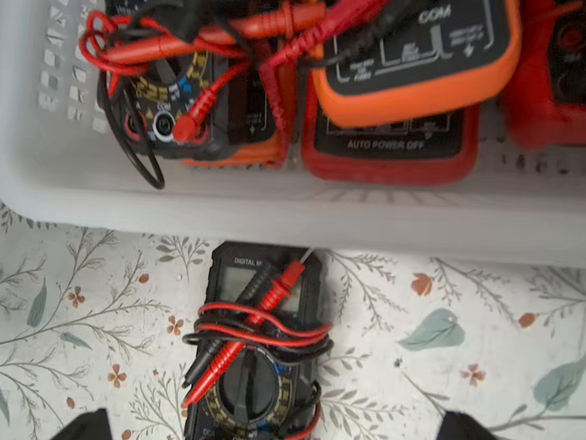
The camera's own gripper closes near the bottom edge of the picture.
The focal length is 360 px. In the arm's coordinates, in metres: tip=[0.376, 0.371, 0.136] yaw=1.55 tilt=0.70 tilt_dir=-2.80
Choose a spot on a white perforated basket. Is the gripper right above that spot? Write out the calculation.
White perforated basket: at (570, 218)
Where the gripper would land: (339, 361)
Gap right in the image ~ 0.080 m
Gap up in the image ~ 0.056 m
Image right, in the arm's axes = (cos(yaw), sin(yaw)) = (cos(1.55), sin(1.55)) = (0.021, 1.000)
Image up, in the arm's axes = (-sin(yaw), cos(yaw)) = (-1.000, 0.021)
Move = gap right * image right + gap up * image up = 0.080 * (0.021, 1.000) + 0.056 * (-1.000, 0.021) = (-0.054, 0.081) m
Target = tip + move = (0.376, 0.371) + (-0.054, 0.081) = (0.322, 0.452) m
Distance to move = sqrt((-0.054)**2 + 0.081**2) = 0.097 m
Lined up (within 0.02 m)? 0.097 >= 0.02, so no
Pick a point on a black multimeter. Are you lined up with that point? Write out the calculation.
Black multimeter: at (262, 388)
Where the gripper would land: (339, 361)
Gap right in the image ~ -0.037 m
Gap up in the image ~ -0.010 m
Image right, in the arm's axes = (cos(yaw), sin(yaw)) = (cos(1.55), sin(1.55)) = (0.021, 1.000)
Image up, in the arm's axes = (-sin(yaw), cos(yaw)) = (-1.000, 0.021)
Move = gap right * image right + gap up * image up = -0.037 * (0.021, 1.000) + (-0.010) * (-1.000, 0.021) = (0.009, -0.037) m
Target = tip + move = (0.376, 0.371) + (0.009, -0.037) = (0.385, 0.334) m
Distance to move = sqrt(0.009**2 + (-0.037)**2) = 0.038 m
Lined up (within 0.02 m)? 0.038 >= 0.02, so no
